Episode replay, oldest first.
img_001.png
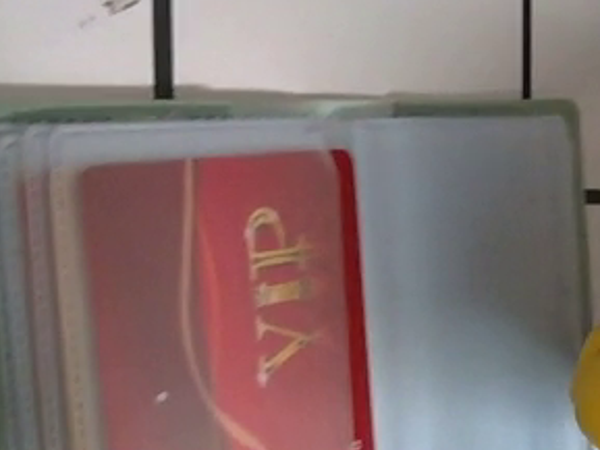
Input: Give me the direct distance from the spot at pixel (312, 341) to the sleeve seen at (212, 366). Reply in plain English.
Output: The 3D distance between the spot at pixel (312, 341) and the sleeve seen at (212, 366) comes to 2.0 cm.
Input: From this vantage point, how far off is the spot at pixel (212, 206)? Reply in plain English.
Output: From the viewpoint of this photo, the spot at pixel (212, 206) is 13.3 cm away.
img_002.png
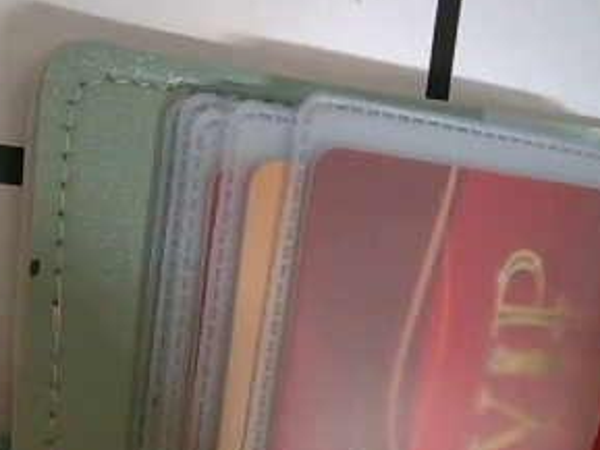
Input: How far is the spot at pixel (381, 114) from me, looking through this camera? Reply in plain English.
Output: In camera coordinates, the spot at pixel (381, 114) has a depth of 9.6 cm.
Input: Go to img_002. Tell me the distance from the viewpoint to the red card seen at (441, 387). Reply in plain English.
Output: The z-distance from the camera to the red card seen at (441, 387) is 10.4 cm.
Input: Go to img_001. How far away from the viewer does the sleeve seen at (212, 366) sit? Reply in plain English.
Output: The sleeve seen at (212, 366) appears at a camera distance of 13.2 cm.
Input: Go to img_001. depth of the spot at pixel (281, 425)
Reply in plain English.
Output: Relative to the camera, the spot at pixel (281, 425) sits at a depth of 14.0 cm.
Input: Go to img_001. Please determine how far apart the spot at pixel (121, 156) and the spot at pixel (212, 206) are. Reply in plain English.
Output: The estimated distance from the spot at pixel (212, 206) to the spot at pixel (121, 156) is 1.7 cm.
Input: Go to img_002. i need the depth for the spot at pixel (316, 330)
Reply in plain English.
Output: From the lens, the spot at pixel (316, 330) is about 9.4 cm away.
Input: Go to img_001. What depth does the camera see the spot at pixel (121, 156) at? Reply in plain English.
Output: The depth of the spot at pixel (121, 156) is 12.4 cm.
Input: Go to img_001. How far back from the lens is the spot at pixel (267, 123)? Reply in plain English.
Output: The spot at pixel (267, 123) is at a depth of 14.3 cm.
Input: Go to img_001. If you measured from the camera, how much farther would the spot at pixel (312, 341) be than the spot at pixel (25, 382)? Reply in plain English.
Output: The spot at pixel (312, 341) is more remote from the camera than the spot at pixel (25, 382) by 3.0 cm.
